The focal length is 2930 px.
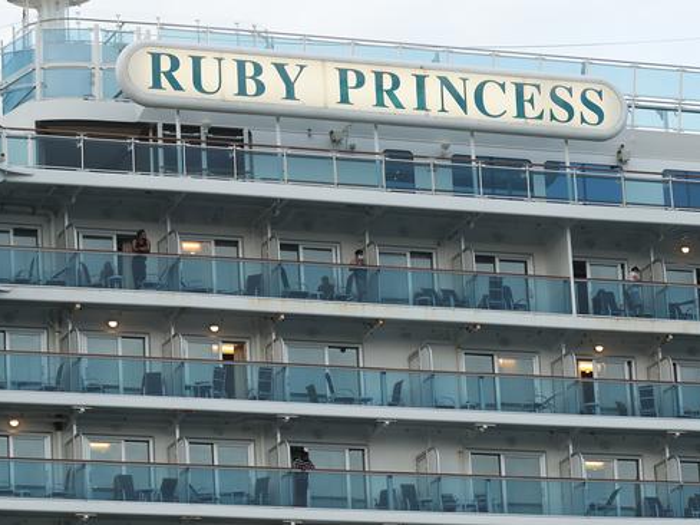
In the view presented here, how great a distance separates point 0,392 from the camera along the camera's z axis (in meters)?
63.2

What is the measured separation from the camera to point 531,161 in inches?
2809

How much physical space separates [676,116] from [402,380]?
11731 mm

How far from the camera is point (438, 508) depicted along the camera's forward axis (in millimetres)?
66238

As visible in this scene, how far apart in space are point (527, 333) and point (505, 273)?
1517 millimetres

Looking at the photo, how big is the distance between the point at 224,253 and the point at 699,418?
39.4 feet

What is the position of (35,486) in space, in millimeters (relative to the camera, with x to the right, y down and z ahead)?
(-6741, 4807, 62735)

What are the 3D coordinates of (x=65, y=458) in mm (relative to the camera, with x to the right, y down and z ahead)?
(-6248, 4297, 64294)

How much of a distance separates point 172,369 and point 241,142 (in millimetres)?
6237

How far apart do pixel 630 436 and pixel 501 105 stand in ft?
27.7

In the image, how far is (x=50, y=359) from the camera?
6423 cm

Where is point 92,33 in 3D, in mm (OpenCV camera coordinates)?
(-6085, -5407, 69231)

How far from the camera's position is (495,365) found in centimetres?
6929

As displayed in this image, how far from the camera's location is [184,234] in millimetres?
67278

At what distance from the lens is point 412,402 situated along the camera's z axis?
67.2 metres

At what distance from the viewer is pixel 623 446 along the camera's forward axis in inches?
2735

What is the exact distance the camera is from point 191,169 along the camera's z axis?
218 ft

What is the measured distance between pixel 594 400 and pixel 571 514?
293 cm
